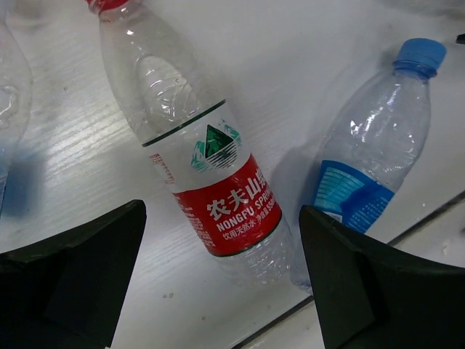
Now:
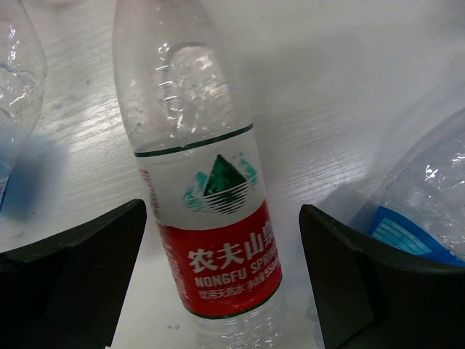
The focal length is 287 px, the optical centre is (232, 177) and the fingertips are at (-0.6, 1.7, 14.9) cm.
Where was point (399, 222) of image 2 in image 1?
[338, 168]
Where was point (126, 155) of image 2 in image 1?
[106, 146]
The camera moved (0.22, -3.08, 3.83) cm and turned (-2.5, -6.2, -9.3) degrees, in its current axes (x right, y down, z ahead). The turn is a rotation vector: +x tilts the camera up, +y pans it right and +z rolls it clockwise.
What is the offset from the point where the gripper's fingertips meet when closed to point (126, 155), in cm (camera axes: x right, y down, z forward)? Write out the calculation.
Same point in image 1: (106, 146)
Lens distortion: small
Without the rotation = (106, 146) rotated by (2.5, 6.2, 9.3) degrees = (148, 118)
Shift in y = 118 − 155 = -37 px
Pixels from centre = 118 − 177 = -59 px
Depth = (focal length × move down − pixels from centre × move ahead) / shift = (287 × (-3.08) − (-59) × 3.83) / (-37) = (-883.96 − (-225.97)) / (-37) = -657.99 / (-37) = 17.8 cm
Right of the camera = (x − centre x) × depth / focal length = (126 − 232) × 17.8 / 287 = -6.6 cm
Down from the camera = (y − centre y) × depth / focal length = (155 − 177) × 17.8 / 287 = -1.4 cm
From the fingertips = (right, down, depth) − fingertips = (-6.6, -1.4, 17.8) − (-0.6, 1.7, 14.9) = (-6.0, -3.1, 2.9) cm
Would closing now pinch that exact spot? no
